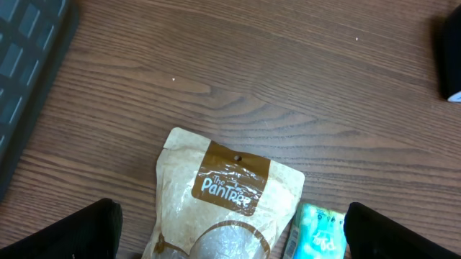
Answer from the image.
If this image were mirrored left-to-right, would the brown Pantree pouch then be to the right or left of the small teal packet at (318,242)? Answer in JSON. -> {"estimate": "right"}
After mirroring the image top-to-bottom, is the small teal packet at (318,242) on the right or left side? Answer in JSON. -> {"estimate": "right"}
